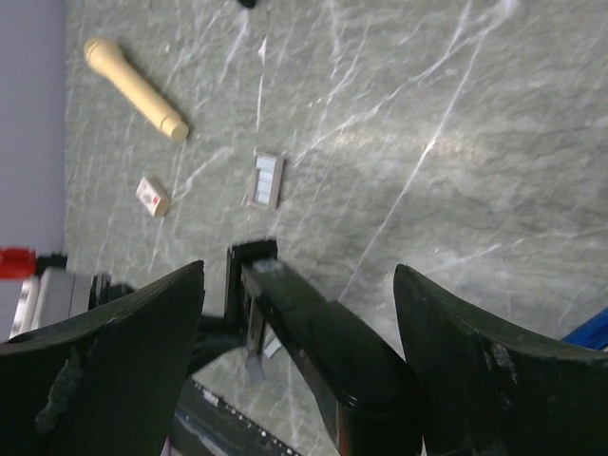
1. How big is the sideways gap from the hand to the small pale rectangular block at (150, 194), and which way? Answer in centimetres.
21.5 centimetres left
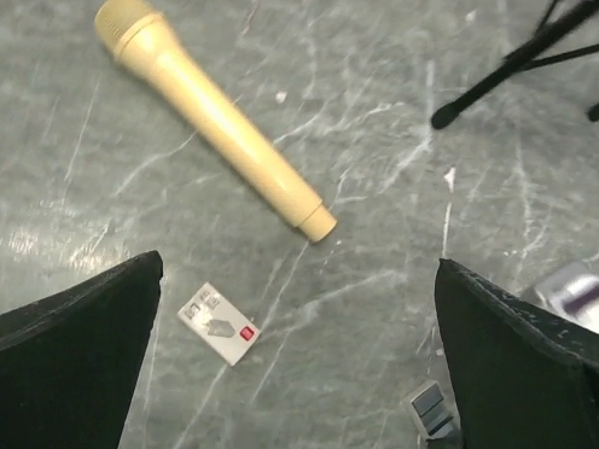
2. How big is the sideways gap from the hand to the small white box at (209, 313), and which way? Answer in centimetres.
7.0 centimetres left
